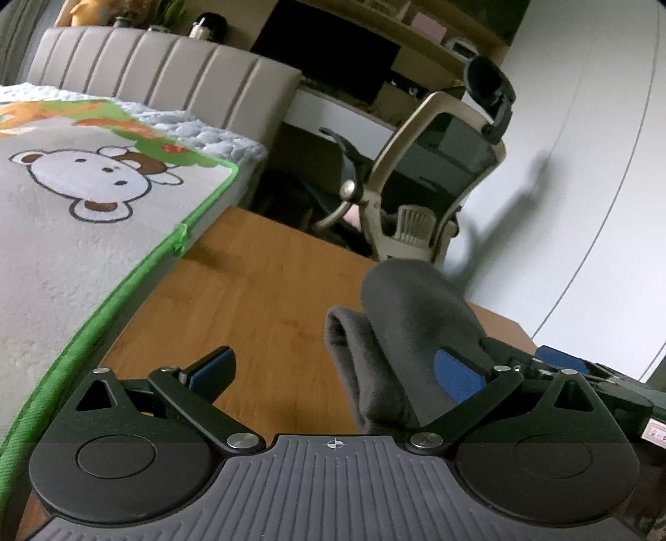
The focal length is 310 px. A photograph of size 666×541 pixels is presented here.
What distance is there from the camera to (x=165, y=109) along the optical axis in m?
0.94

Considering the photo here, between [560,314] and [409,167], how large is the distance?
61.9 cm

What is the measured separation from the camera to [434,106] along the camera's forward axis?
663mm

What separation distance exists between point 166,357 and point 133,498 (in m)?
0.13

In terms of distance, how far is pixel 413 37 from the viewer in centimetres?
123.9

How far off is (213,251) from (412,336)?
0.639ft

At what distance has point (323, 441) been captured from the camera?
6.2cm

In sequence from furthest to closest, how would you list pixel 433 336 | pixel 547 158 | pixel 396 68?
pixel 396 68 → pixel 547 158 → pixel 433 336

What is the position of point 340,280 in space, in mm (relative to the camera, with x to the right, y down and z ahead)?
(6, 6, 332)

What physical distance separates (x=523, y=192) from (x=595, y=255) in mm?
437

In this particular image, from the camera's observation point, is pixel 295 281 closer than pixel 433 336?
No

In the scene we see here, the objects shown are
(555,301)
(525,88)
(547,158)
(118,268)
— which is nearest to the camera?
(118,268)

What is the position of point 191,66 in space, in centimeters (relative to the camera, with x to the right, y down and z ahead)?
(-54.4, -79.0, 89.6)

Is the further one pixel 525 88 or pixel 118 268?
pixel 525 88

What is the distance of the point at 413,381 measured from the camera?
0.14 meters

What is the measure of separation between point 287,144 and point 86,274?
4.652 ft

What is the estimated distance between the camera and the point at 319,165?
59.12 inches

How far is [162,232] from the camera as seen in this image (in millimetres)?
243

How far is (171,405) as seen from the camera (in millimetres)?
72

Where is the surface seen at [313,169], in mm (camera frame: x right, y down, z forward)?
(-107, -532, 1509)

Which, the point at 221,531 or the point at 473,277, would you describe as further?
the point at 473,277

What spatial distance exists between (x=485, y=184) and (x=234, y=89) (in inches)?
44.12

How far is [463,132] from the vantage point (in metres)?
0.75
